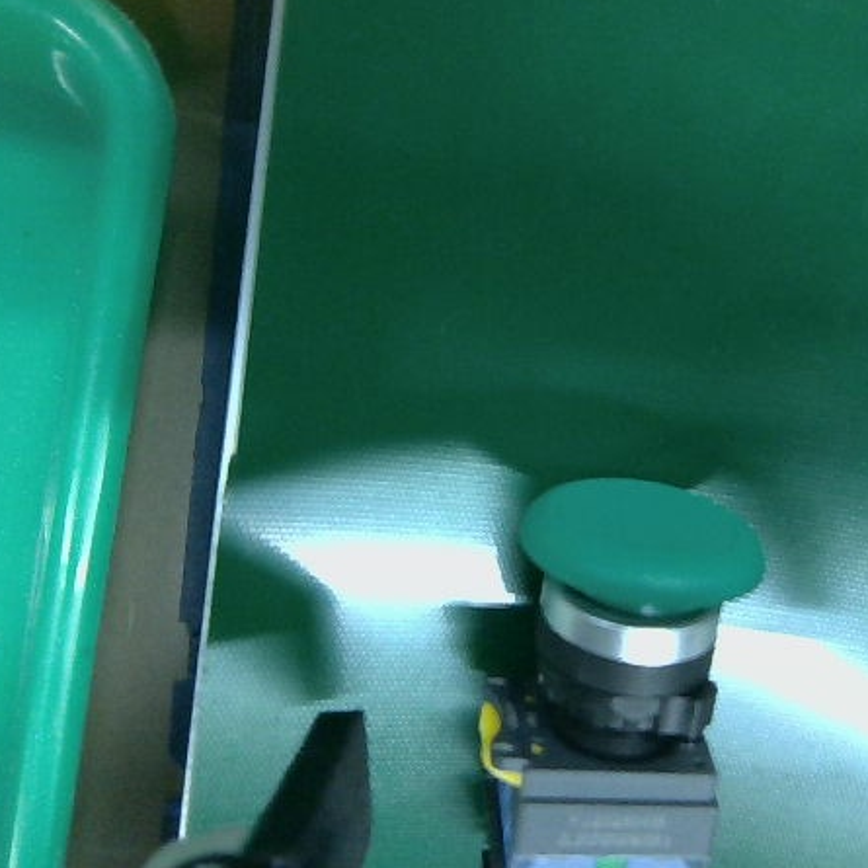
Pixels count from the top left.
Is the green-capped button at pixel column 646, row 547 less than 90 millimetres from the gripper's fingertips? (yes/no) yes
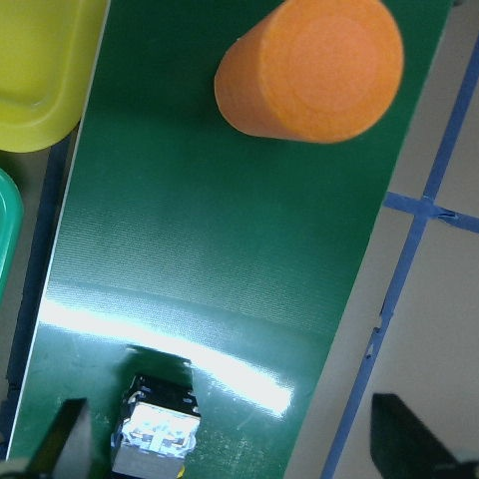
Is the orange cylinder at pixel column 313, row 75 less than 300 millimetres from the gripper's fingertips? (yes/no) yes
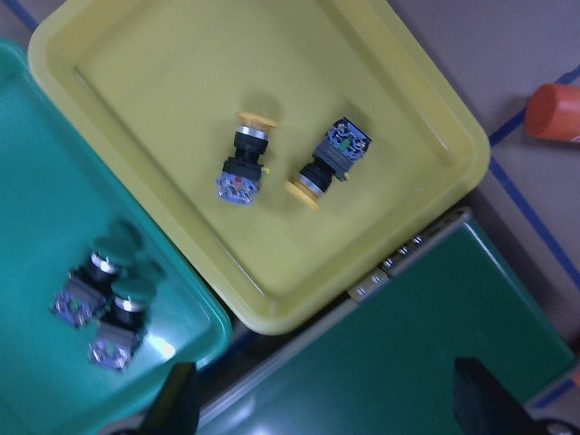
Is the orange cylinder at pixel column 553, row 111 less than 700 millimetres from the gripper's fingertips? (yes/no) yes
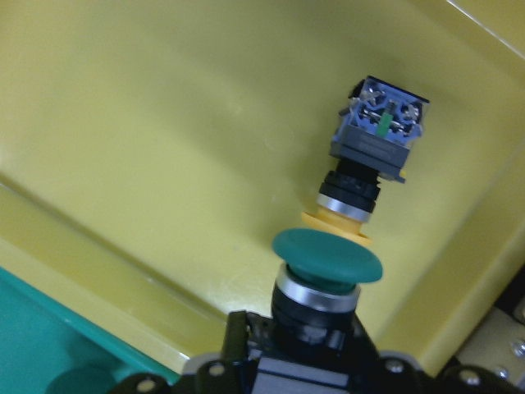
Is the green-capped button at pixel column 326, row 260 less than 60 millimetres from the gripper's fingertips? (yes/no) yes
